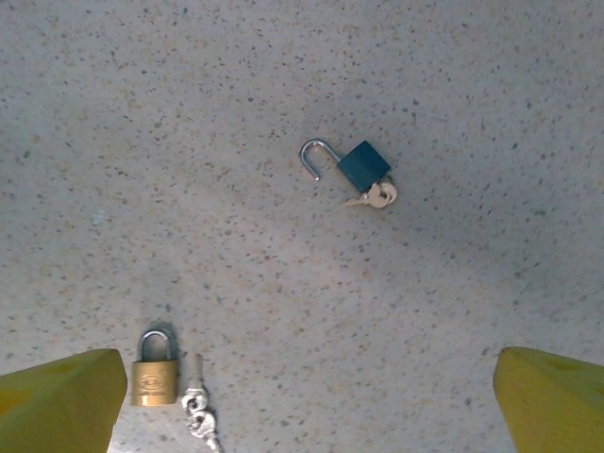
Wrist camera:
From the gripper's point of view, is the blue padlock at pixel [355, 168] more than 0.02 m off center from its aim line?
yes
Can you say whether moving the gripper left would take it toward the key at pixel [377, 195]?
no
